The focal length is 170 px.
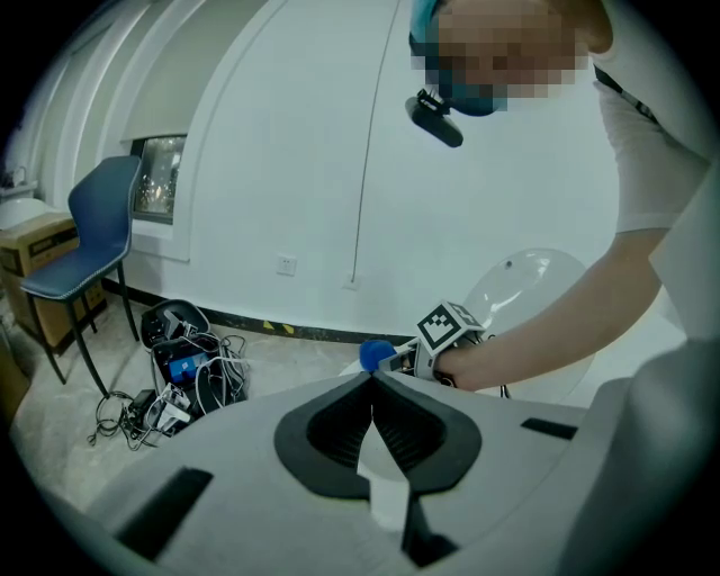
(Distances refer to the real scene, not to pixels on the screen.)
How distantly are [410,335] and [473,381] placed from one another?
980mm

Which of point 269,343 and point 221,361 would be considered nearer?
point 221,361

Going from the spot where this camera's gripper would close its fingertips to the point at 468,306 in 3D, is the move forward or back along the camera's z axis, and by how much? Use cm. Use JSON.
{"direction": "forward", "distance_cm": 35.9}

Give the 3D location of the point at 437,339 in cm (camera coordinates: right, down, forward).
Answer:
(10.3, 7.3, 22.6)

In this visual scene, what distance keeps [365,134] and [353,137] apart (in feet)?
0.18

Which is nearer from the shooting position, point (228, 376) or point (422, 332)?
point (422, 332)

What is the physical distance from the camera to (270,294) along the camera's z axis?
796 millimetres

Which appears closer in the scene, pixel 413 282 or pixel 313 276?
pixel 313 276

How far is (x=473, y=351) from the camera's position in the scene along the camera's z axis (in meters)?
0.20

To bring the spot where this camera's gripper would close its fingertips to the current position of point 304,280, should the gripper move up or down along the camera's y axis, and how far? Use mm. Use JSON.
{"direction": "up", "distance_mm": 89}

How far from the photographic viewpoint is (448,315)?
231 millimetres

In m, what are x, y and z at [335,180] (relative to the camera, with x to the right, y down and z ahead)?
(-0.125, -0.471, 0.666)

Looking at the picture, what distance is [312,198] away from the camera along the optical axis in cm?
67.6

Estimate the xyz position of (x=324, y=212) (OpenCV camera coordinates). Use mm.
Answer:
(-178, -340, 711)

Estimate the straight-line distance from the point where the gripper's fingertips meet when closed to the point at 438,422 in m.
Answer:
0.06

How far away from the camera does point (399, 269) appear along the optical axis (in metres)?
0.91

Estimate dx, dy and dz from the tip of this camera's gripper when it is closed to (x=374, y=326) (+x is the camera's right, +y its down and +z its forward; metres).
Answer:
(0.051, 0.186, 0.914)

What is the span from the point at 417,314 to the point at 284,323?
0.81 m

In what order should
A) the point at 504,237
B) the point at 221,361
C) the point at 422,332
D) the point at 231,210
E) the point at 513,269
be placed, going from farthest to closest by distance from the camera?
the point at 504,237 > the point at 231,210 > the point at 221,361 > the point at 513,269 > the point at 422,332

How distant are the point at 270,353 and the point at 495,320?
3.057 feet

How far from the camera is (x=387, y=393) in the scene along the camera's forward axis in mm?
85

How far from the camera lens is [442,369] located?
218 millimetres

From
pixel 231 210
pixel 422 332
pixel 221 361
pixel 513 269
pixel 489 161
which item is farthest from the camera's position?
pixel 489 161

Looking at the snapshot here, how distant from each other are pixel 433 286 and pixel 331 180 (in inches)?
31.78

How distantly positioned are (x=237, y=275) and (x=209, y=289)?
0.637ft

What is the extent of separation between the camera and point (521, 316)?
14.01 inches

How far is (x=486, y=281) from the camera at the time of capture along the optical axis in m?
0.45
